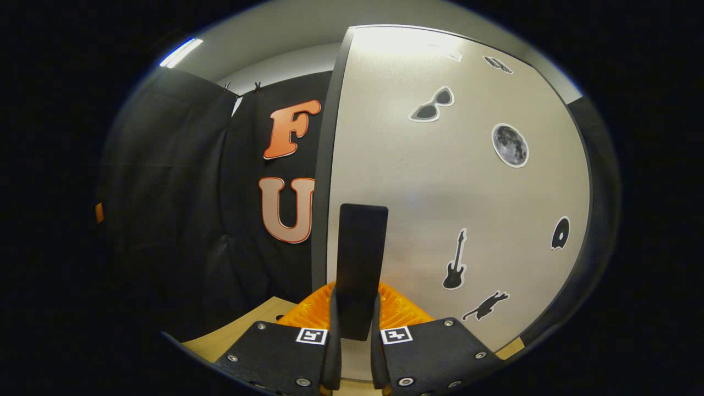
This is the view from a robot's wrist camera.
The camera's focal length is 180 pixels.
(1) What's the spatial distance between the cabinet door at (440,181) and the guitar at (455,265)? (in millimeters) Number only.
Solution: 87
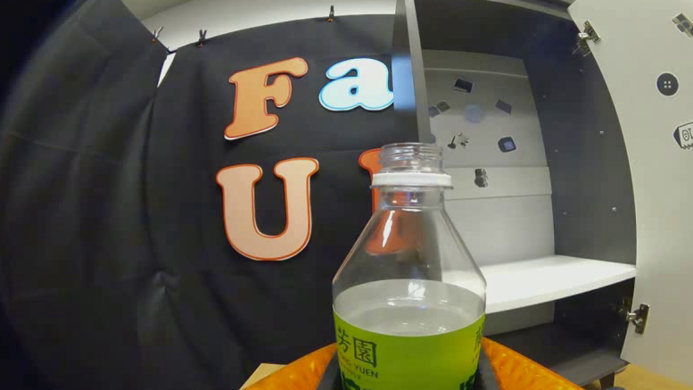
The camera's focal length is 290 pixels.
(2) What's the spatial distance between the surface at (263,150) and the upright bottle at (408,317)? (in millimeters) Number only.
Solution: 785
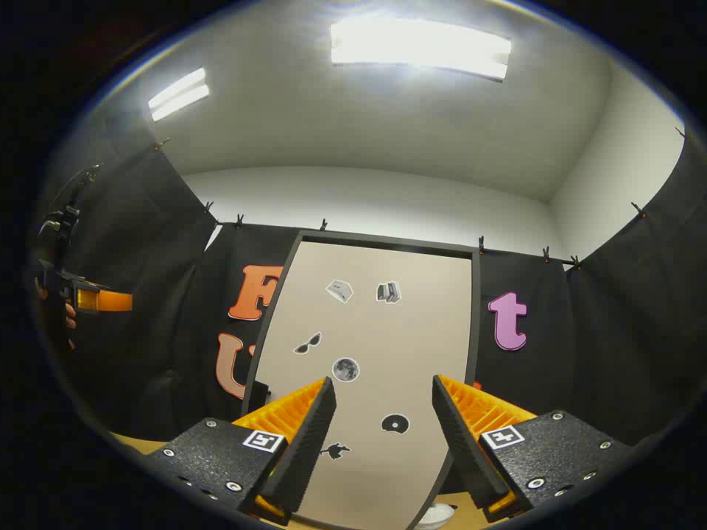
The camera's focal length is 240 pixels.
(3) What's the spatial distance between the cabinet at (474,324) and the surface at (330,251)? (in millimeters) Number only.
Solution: 337
